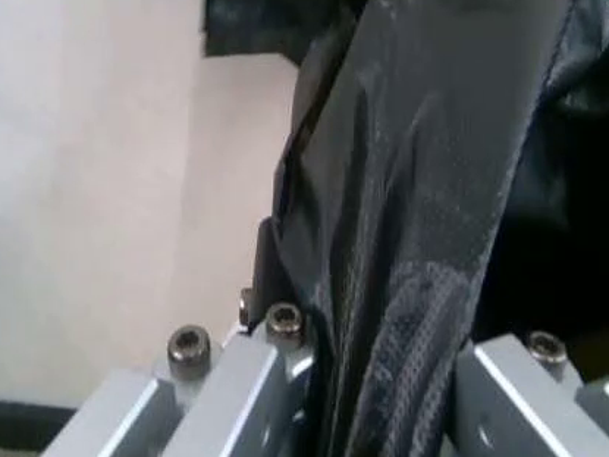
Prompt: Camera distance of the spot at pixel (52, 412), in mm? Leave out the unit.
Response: 496

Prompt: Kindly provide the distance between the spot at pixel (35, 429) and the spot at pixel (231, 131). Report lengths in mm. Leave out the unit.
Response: 332

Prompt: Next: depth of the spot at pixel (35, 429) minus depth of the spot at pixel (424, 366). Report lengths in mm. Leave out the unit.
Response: 411

